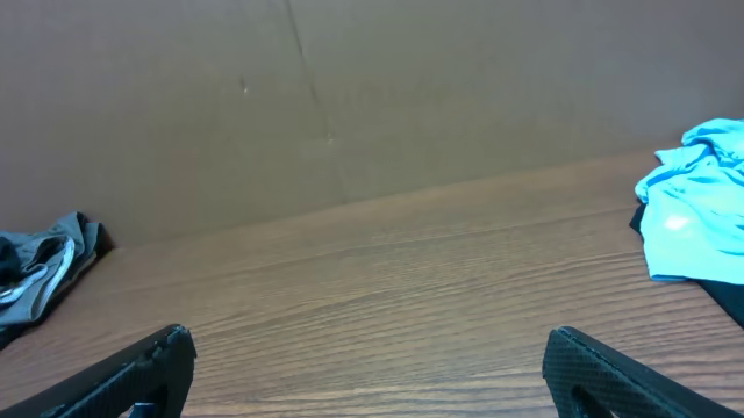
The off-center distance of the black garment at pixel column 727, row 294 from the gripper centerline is 29 centimetres right.
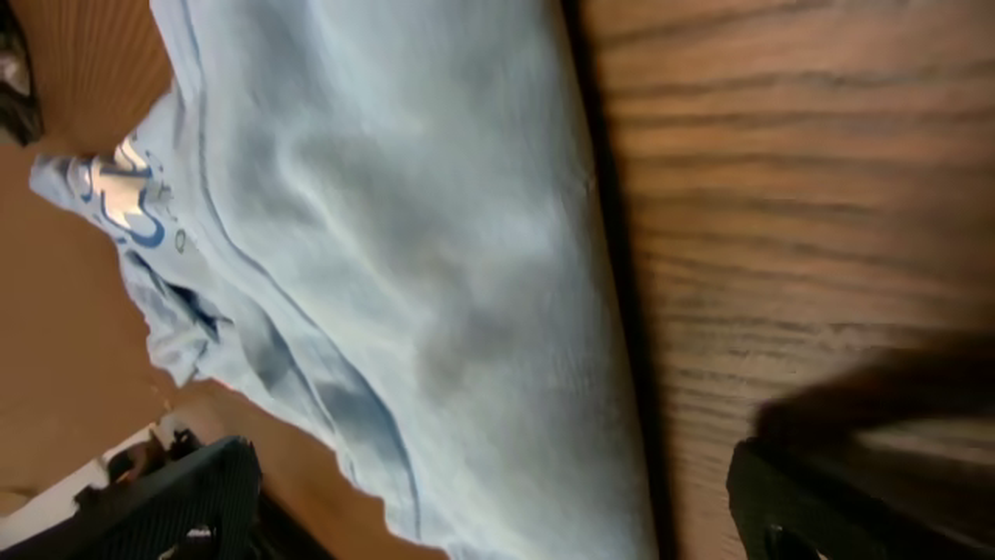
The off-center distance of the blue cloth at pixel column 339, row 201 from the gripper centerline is 4 centimetres left.
